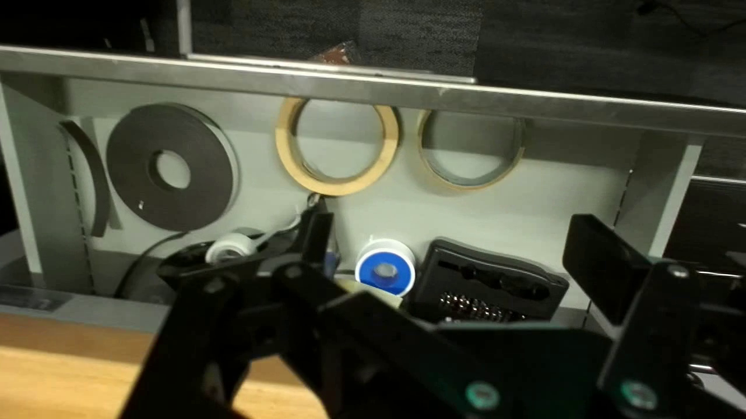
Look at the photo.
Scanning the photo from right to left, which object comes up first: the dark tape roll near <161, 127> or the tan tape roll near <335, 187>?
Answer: The tan tape roll.
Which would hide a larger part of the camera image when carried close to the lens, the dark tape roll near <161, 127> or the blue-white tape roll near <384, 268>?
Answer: The dark tape roll.
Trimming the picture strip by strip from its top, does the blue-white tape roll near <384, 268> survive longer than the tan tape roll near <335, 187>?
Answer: Yes.
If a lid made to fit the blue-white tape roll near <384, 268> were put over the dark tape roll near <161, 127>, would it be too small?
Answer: Yes.
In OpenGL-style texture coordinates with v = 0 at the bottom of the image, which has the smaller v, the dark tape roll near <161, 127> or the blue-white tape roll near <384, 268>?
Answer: The blue-white tape roll.
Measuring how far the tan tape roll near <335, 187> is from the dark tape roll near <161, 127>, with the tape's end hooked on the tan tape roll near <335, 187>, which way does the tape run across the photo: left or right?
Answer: Left.
